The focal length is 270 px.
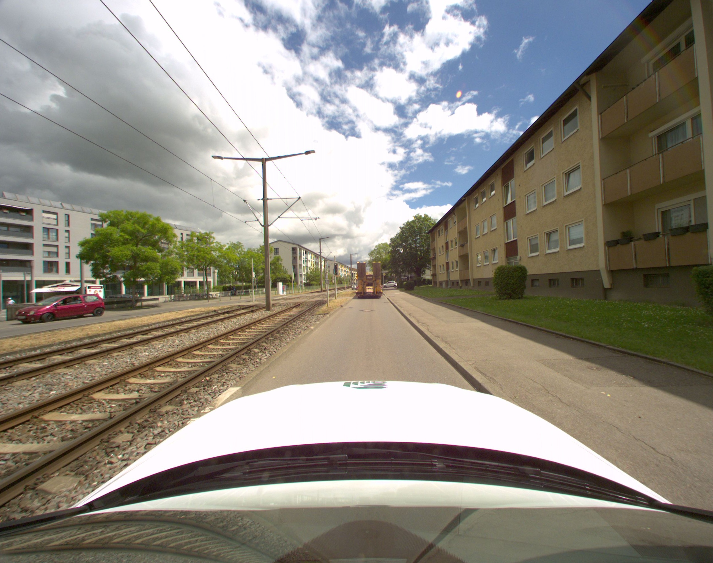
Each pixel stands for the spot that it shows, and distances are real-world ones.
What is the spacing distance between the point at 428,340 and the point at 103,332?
11487mm

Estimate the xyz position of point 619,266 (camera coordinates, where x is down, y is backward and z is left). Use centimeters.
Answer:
(-53, -1067, -1032)

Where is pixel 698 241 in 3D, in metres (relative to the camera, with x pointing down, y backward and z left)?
(-1.13, -8.01, -10.11)

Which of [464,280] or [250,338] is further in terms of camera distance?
[464,280]

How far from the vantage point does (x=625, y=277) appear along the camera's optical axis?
34.8ft

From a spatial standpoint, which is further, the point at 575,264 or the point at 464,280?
the point at 464,280

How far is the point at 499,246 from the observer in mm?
21260

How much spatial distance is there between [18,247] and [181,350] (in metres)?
63.8

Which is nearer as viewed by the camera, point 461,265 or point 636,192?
point 636,192

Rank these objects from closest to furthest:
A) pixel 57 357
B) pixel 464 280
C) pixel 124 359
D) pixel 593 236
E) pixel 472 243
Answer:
1. pixel 124 359
2. pixel 57 357
3. pixel 593 236
4. pixel 472 243
5. pixel 464 280

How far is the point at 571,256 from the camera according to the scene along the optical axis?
1347 cm

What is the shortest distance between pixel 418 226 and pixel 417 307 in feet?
125

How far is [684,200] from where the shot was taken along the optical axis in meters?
9.37

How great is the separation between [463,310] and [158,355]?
10961mm

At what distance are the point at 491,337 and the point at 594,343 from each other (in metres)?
1.87

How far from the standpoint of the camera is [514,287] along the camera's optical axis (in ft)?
44.5

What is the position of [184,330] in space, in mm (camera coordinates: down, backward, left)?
(1868, -10032, 6656)

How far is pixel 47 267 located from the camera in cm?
4517

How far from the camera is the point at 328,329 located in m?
8.80

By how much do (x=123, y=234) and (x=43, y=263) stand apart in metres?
43.0

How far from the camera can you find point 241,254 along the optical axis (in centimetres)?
3756

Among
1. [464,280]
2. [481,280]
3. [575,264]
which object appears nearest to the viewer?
[575,264]

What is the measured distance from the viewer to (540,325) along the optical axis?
23.5 ft
